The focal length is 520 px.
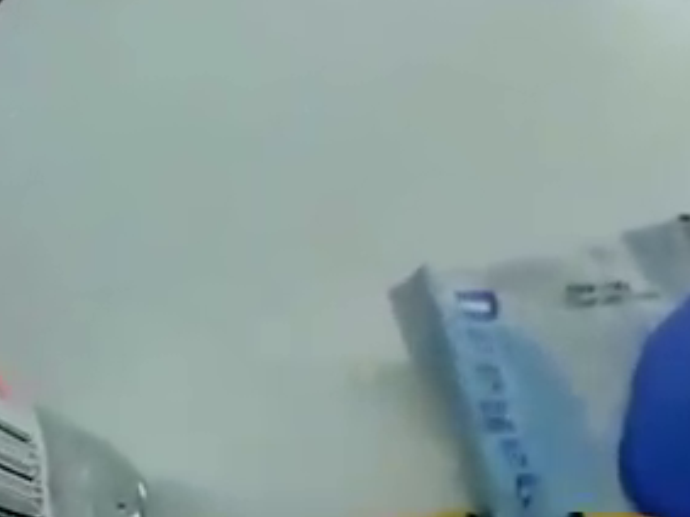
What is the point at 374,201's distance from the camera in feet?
0.609

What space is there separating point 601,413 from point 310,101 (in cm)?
17.4

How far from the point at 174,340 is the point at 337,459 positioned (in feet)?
0.228

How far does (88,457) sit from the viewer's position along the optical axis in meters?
0.102

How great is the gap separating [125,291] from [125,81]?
0.147 meters

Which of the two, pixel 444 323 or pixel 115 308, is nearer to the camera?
pixel 444 323

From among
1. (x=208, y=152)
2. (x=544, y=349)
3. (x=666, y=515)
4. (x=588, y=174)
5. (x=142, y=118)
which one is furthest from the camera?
(x=142, y=118)

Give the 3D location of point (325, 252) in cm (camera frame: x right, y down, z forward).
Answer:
(-0.7, -0.2, 17.6)

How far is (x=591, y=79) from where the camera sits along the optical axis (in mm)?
212

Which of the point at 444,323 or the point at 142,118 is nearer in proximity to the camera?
the point at 444,323

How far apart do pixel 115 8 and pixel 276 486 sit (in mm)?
366

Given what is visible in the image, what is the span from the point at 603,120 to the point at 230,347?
0.172m

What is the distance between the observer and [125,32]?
0.309 m

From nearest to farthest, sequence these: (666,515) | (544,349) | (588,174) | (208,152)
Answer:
(666,515), (544,349), (588,174), (208,152)

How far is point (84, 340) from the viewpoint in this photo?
17.5 cm

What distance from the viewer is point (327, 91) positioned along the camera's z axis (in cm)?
22.7

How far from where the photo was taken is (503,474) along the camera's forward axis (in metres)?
0.109

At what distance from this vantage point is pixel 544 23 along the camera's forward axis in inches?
9.56

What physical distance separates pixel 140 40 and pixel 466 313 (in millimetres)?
282

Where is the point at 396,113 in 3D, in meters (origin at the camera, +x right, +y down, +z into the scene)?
(0.019, -0.061, 0.212)

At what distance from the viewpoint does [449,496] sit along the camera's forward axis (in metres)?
0.125

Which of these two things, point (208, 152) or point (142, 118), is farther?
point (142, 118)

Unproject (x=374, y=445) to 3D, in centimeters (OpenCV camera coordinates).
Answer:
(0.6, 5.1, 13.7)
